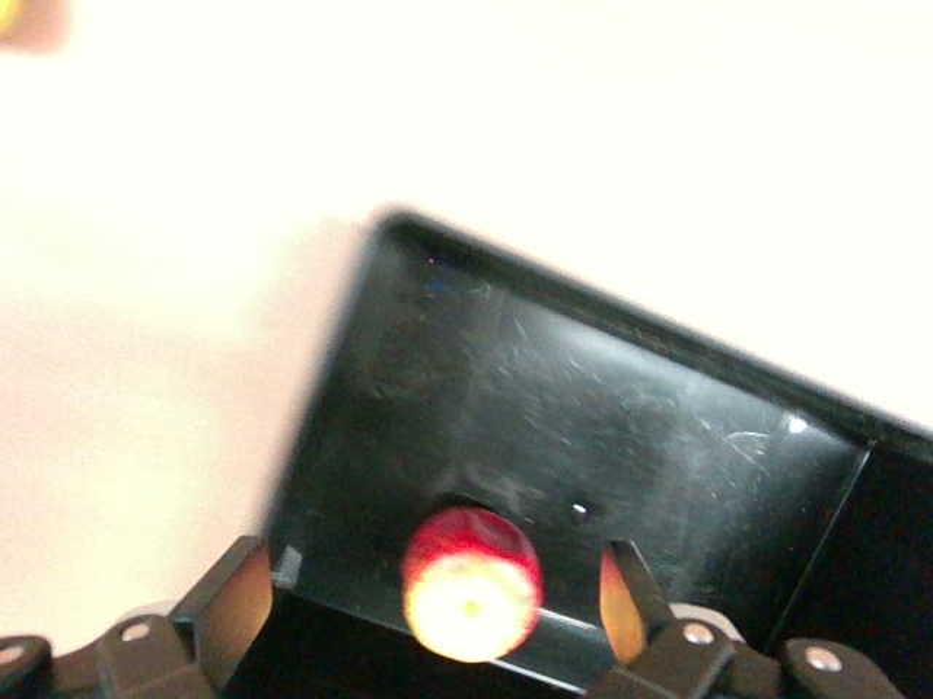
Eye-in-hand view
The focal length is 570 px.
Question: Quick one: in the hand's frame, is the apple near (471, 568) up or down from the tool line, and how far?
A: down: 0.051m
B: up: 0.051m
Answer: A

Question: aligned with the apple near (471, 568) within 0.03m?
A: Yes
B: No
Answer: B

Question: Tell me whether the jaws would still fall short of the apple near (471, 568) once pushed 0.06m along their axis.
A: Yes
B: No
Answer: A

